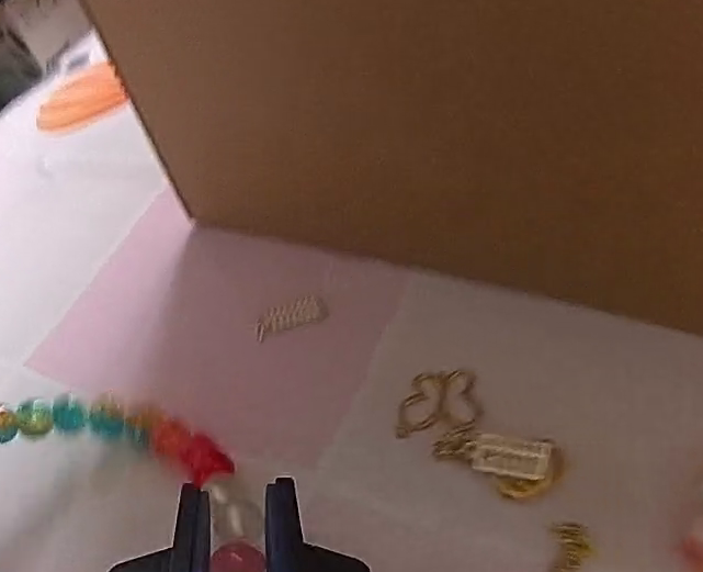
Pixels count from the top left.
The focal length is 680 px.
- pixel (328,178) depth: 167 mm
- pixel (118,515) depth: 140 mm
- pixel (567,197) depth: 141 mm
